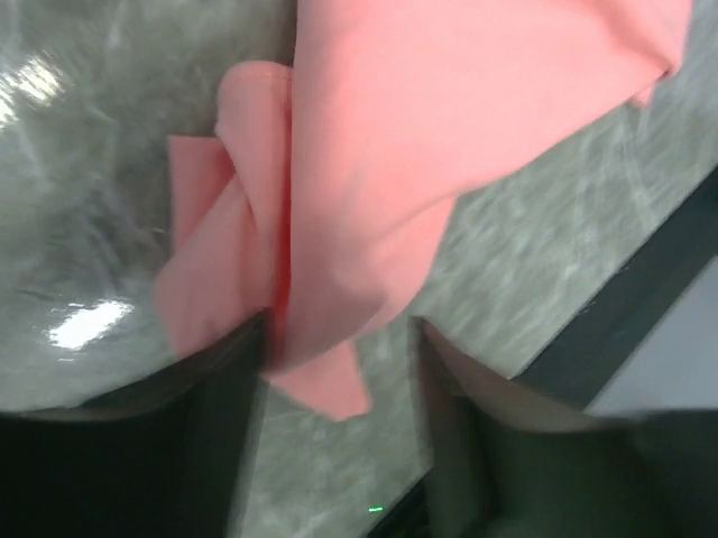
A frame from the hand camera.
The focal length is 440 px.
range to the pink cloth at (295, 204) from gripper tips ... 47 millimeters
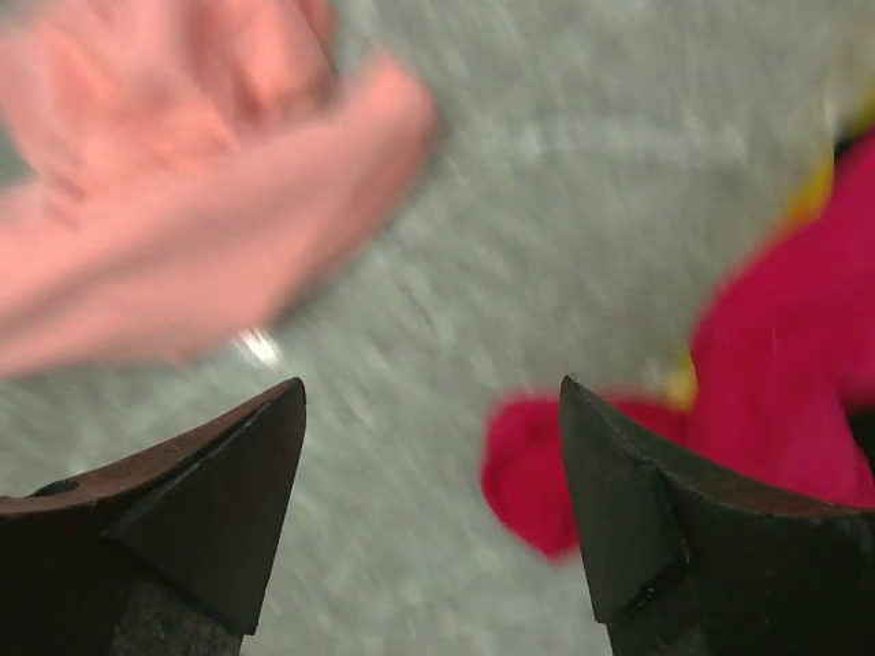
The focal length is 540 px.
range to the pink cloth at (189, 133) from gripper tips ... 258 millimeters
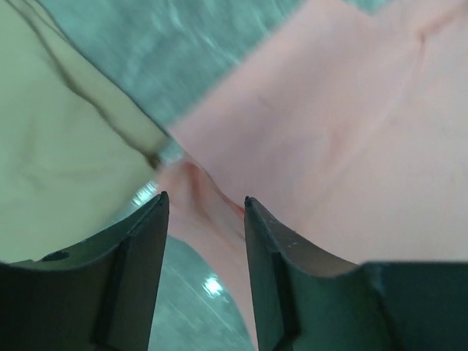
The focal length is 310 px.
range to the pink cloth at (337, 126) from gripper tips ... 162 millimeters
